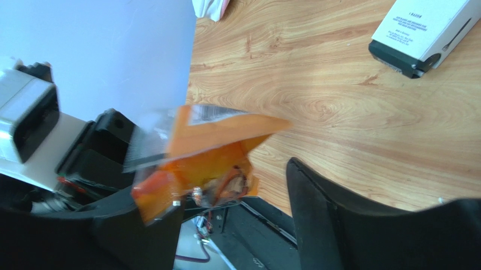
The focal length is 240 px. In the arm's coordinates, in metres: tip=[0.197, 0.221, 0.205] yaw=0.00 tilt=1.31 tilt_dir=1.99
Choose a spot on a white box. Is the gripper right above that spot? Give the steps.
White box: at (425, 26)
Spot straight below the gripper: (393, 169)
Offset right in the image ~ 0.058 m
Offset up in the image ~ 0.118 m
Image right, in the arm's axes = (cos(yaw), sin(yaw)) = (cos(0.00), sin(0.00)) = (1.000, 0.000)
Image up, in the arm's axes = (-sin(yaw), cos(yaw)) = (0.000, 1.000)
Move = offset right * image right + offset up * image up = 0.058 * (1.000, 0.000) + 0.118 * (0.000, 1.000) = (0.058, 0.118) m
Goal = tip + move = (0.197, 0.221) + (0.058, 0.118) = (0.255, 0.339) m
Length of the move = sqrt(0.058**2 + 0.118**2) = 0.131 m
Lined up (within 0.02 m)? 0.131 >= 0.02, so no
